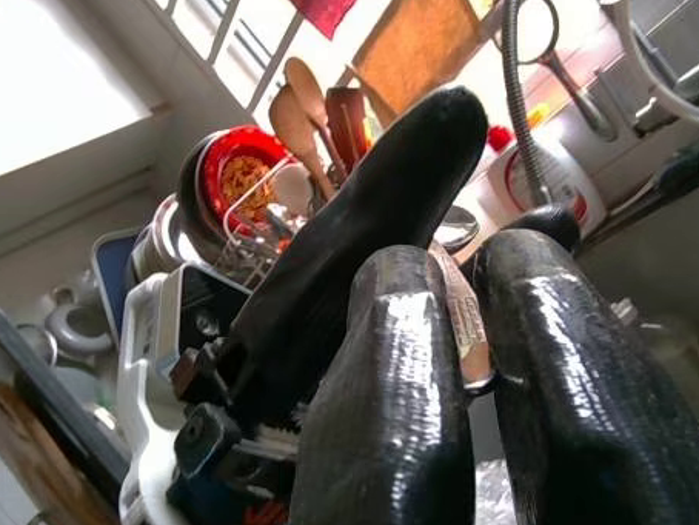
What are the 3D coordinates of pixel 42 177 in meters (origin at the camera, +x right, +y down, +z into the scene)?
(-0.459, -0.126, 0.959)

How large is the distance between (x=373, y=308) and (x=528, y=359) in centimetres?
1.9

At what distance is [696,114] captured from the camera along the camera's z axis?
0.49 m

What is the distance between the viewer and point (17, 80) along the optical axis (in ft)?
3.16

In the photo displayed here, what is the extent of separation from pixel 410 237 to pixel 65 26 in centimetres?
107.0

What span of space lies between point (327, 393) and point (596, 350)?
28 mm

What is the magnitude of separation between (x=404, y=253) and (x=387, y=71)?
2.478 feet

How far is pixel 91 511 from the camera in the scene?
24.24 inches

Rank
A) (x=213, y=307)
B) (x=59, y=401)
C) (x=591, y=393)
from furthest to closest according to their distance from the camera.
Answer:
(x=59, y=401) → (x=213, y=307) → (x=591, y=393)

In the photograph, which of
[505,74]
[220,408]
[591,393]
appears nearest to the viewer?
[591,393]

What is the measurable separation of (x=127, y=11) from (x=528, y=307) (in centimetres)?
111.2

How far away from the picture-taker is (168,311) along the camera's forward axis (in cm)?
18.8

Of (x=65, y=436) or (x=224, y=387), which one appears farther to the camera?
(x=65, y=436)

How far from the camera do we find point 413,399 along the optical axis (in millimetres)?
60

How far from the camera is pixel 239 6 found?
0.95 meters

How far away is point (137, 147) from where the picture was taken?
3.499ft

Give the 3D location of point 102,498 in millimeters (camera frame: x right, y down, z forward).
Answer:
(-241, 230, 607)

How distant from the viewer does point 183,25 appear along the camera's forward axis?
976 millimetres

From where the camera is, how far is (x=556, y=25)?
62.1 cm

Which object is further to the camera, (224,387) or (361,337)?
(224,387)

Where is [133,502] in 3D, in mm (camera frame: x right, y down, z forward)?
(-50, 56, 144)

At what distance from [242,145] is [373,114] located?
0.18m

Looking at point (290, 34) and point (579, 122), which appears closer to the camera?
point (579, 122)
